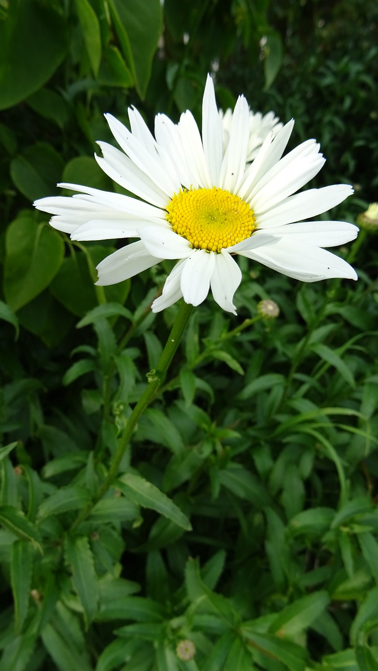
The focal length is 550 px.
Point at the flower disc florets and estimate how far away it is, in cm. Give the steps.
Location: (210, 218)
Endpoints: (166, 209), (254, 226)
Size in pixels = √((254 - 166)² + (226 - 209)²) = 90 px
Physical size ≈ 2.8 cm
Distance = focal length × physical size / size in pixels = 550 × 2.8 / 90 = 17.1 cm
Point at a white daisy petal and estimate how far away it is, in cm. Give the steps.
Location: (302, 261)
Endpoints: (239, 252), (354, 272)
Size in pixels = √((354 - 239)² + (272 - 252)²) = 117 px
Physical size ≈ 3.1 cm
Distance = focal length × physical size / size in pixels = 550 × 3.1 / 117 = 14.6 cm
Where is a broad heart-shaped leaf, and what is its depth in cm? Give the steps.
Location: (29, 259)
Endpoints: (18, 309), (32, 213)
Size in pixels = √((32 - 18)² + (309 - 213)²) = 97 px
Physical size ≈ 5.0 cm
Distance = focal length × physical size / size in pixels = 550 × 5.0 / 97 = 28.4 cm
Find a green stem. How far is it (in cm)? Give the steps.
Location: (141, 407)
Endpoints: (72, 530), (191, 306)
Size in pixels = √((191 - 72)² + (530 - 306)²) = 254 px
Physical size ≈ 7.6 cm
Distance = focal length × physical size / size in pixels = 550 × 7.6 / 254 = 16.5 cm
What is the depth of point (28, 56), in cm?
26.3
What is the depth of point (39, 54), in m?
0.27
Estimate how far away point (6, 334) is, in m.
0.35
